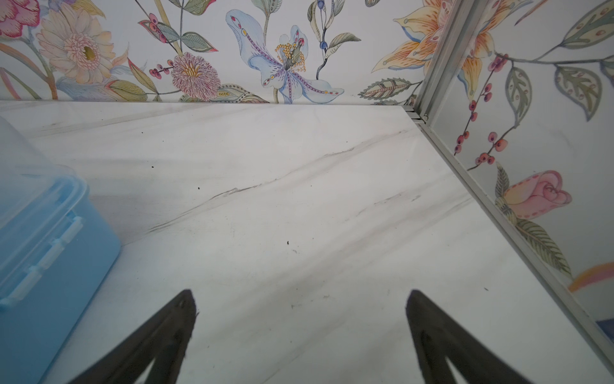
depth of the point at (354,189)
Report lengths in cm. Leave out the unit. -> 26
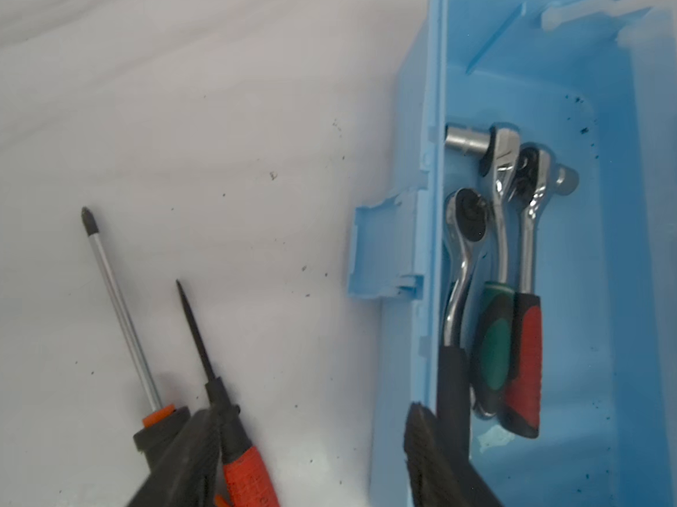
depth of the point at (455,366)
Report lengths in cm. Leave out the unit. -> 21
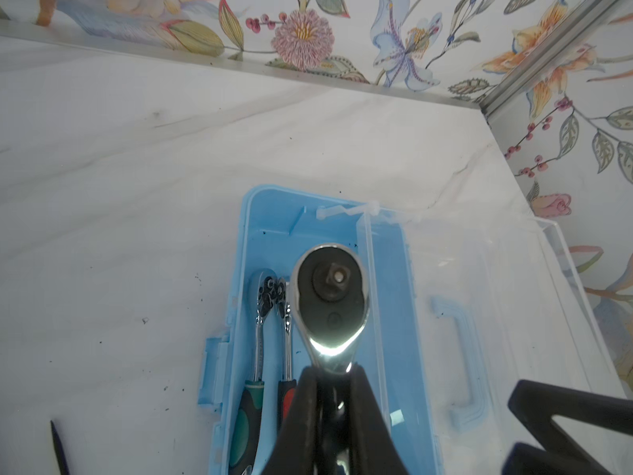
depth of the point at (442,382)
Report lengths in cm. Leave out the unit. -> 29
